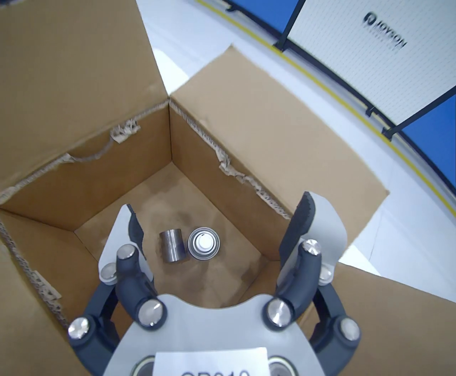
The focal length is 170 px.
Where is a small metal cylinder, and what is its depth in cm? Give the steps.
Pixel: (172, 246)
Endpoints: (170, 229), (176, 262)
Size in the image = √((176 - 170)² + (262 - 229)²) = 34 px
True size ≈ 5.3 cm
Distance = focal length × true size / size in the image = 170 × 5.3 / 34 = 26.5 cm
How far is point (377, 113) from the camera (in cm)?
165.5
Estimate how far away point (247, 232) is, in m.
0.335
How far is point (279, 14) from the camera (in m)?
1.553
